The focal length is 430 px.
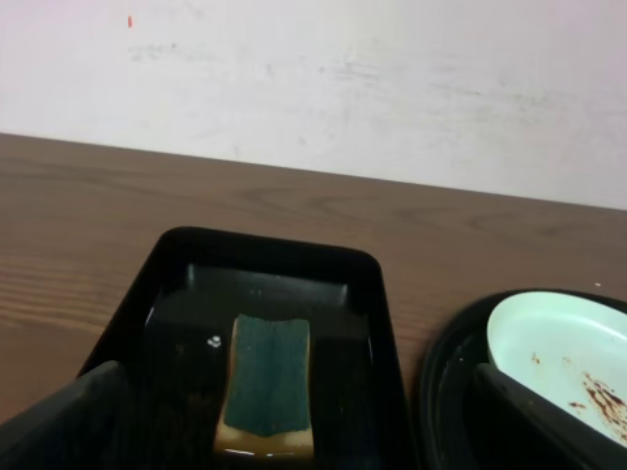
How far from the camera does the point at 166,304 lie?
0.331 metres

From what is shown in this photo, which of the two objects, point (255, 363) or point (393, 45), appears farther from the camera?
point (393, 45)

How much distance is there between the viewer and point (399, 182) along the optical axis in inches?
24.21

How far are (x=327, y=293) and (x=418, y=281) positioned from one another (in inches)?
3.94

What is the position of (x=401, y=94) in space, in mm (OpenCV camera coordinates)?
(112, -179, 546)

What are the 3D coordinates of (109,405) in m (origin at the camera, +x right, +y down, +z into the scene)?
(-0.042, 0.035, 0.086)

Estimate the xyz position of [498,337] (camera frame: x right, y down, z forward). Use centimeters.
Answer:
(15.1, 8.4, 35.1)

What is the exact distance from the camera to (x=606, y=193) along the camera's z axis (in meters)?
0.647

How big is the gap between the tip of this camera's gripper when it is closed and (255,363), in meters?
0.173

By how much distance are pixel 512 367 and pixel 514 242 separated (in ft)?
0.734

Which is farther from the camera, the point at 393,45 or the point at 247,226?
the point at 393,45

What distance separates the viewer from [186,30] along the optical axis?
488mm

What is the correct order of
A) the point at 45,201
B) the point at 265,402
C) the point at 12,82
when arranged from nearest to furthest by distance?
the point at 265,402, the point at 45,201, the point at 12,82

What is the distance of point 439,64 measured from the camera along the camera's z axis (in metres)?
0.529

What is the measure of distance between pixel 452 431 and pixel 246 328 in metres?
0.150

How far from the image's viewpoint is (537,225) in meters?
0.565

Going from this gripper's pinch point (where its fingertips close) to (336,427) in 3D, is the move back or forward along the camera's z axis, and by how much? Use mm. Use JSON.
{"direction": "forward", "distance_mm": 170}

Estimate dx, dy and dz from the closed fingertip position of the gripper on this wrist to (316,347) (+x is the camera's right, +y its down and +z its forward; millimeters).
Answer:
(7, 51, 224)

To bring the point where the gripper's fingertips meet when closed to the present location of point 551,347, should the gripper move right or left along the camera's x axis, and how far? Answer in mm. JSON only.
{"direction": "right", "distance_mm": 201}

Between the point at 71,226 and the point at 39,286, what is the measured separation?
0.299 feet

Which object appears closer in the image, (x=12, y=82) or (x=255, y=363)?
(x=255, y=363)

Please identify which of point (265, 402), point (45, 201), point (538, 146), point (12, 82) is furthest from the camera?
point (538, 146)

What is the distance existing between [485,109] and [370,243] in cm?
26.1

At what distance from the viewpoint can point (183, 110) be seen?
538 mm

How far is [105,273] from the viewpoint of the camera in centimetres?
35.2

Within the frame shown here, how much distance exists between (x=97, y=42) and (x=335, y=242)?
0.367 meters

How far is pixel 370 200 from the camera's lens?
551mm
